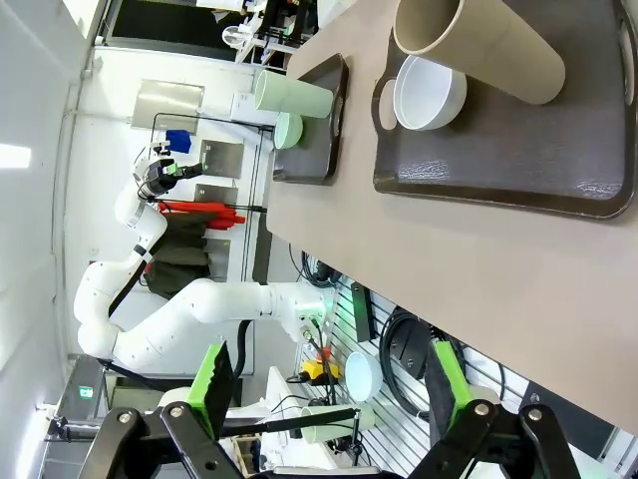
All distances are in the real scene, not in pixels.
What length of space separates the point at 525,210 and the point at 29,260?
4117 mm

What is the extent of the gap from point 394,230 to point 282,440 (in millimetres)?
925

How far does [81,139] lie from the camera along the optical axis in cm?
356.1

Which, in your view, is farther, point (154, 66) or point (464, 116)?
point (154, 66)

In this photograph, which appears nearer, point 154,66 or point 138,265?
point 138,265

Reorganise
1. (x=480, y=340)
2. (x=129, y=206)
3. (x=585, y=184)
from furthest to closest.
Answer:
(x=129, y=206), (x=480, y=340), (x=585, y=184)

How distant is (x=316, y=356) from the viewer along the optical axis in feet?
3.200

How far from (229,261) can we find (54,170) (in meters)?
2.483

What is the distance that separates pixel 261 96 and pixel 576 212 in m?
0.643

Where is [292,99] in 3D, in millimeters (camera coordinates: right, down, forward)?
(-64, -307, 704)

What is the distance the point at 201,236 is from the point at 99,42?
283.4 cm

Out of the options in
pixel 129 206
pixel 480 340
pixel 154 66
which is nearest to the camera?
pixel 480 340

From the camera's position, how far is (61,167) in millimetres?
3387

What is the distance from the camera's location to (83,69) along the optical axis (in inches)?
130.06

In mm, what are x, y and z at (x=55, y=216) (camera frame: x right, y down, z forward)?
(-3173, -375, 3442)

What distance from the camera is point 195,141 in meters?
4.079

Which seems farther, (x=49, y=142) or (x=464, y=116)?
(x=49, y=142)

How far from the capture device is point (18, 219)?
2.553 m

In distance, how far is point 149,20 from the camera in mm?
3492

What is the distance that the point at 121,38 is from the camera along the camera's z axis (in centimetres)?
342.2

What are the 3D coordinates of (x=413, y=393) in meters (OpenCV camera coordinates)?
(0.179, 0.292, 0.671)

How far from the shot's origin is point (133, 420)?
0.084 m

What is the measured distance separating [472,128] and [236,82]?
4372mm
